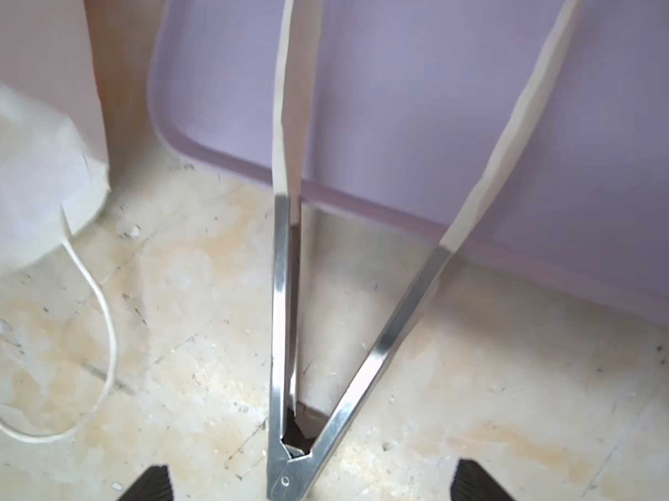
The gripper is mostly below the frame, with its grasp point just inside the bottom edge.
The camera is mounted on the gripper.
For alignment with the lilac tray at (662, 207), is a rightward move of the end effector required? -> yes
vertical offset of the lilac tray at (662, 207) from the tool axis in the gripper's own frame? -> up by 1.8 inches
